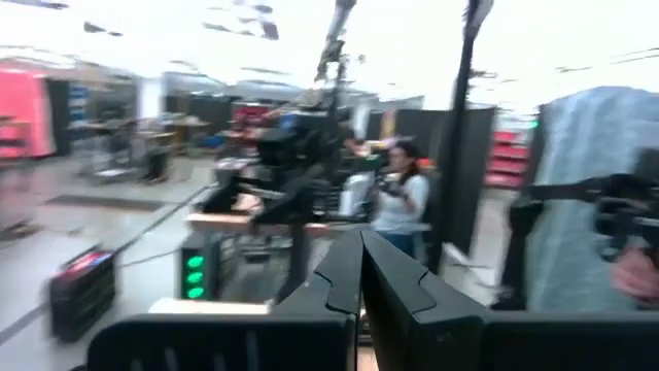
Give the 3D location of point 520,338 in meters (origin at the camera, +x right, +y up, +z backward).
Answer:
(0.020, -0.016, -0.035)

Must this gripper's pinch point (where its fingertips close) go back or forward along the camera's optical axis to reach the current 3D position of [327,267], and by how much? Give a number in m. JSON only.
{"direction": "back", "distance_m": 0.032}

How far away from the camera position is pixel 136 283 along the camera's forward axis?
8.949ft

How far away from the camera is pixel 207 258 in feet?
6.69

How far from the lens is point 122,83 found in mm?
5205

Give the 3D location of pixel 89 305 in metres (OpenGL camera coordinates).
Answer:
(-1.560, -0.753, -2.118)

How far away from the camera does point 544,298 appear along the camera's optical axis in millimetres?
2217

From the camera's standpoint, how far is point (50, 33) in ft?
15.67

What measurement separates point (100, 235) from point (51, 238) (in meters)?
0.40

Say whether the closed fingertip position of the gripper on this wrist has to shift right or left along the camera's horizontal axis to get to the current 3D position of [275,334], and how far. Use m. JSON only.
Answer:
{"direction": "left", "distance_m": 0.016}

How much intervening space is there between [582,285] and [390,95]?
3469 mm

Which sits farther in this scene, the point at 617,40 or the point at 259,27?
the point at 259,27

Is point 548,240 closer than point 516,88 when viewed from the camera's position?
Yes

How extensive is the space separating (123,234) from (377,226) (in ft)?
9.84

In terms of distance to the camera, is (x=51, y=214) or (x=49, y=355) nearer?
(x=49, y=355)

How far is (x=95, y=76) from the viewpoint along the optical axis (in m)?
5.13

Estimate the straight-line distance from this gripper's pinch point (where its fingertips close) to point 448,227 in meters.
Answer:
0.79

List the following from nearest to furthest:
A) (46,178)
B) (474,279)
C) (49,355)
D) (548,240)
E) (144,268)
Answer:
(49,355)
(548,240)
(144,268)
(474,279)
(46,178)

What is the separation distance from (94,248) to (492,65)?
4.35 m

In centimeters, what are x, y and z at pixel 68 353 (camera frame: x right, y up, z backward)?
(-153.6, -96.5, -192.2)

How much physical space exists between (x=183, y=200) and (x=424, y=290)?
5.33 meters

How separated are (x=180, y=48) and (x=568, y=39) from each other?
201.53 inches

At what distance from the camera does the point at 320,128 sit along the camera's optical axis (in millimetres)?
490

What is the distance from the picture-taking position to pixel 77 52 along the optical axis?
490.0cm

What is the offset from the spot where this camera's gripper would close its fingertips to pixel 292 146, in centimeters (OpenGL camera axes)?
(-6.2, 7.5, -33.9)

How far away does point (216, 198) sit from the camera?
17.89 inches

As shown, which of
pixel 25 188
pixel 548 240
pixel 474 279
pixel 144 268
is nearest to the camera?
pixel 548 240
